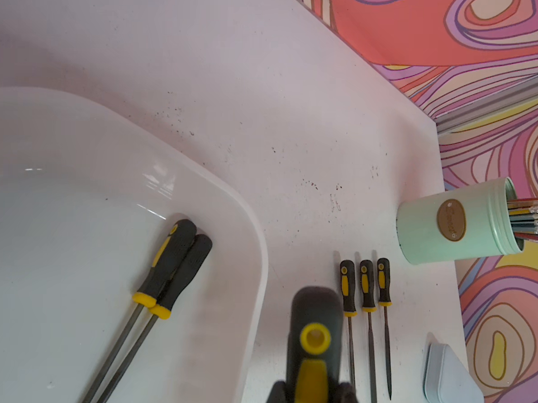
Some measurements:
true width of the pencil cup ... 9.6 centimetres
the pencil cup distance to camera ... 43.9 centimetres
